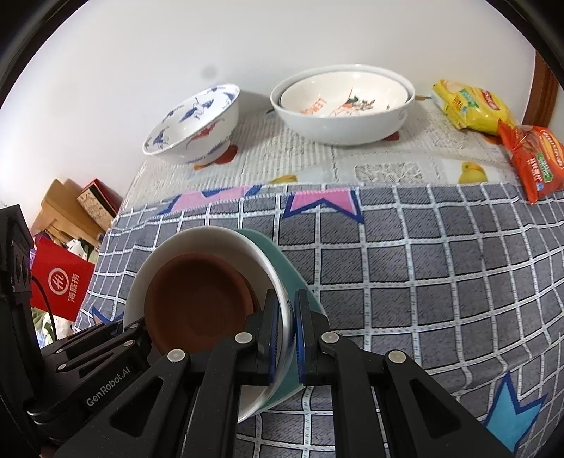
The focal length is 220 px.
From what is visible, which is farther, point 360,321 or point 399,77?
point 399,77

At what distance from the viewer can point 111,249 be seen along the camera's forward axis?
0.291 meters

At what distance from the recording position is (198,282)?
13.0cm

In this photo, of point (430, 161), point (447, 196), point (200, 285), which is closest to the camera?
point (200, 285)

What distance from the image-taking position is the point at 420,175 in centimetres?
20.3

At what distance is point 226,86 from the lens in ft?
0.960

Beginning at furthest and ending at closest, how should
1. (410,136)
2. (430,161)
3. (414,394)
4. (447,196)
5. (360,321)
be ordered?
(410,136)
(430,161)
(447,196)
(360,321)
(414,394)

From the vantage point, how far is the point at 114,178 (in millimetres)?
504

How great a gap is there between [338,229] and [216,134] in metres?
0.205

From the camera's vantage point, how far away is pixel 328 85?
28.8 centimetres

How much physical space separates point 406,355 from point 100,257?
0.460 metres

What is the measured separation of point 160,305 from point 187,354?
0.219 ft

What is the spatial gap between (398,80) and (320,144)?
16.3 centimetres

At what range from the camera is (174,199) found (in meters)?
0.284

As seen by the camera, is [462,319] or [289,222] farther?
[289,222]

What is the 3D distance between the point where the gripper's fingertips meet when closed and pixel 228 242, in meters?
0.051

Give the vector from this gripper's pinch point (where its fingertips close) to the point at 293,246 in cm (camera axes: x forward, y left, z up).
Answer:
(7.7, -0.6, 3.1)

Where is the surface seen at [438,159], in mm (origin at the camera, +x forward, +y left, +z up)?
(207, -188, 100)

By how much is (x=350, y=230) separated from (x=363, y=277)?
4.8 centimetres

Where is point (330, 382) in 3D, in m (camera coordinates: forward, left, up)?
(0.066, -0.016, -0.052)

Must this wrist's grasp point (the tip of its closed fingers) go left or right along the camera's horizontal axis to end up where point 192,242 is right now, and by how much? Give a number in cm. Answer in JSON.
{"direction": "left", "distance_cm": 6.6}

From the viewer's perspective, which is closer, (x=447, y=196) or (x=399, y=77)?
(x=447, y=196)

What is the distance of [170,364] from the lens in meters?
0.060

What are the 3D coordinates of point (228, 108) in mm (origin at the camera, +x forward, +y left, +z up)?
(243, 77, 175)

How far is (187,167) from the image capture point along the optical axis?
339 mm

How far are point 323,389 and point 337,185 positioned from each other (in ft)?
0.636

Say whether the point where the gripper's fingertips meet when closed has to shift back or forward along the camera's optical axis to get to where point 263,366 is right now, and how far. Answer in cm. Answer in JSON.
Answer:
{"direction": "back", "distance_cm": 6.1}
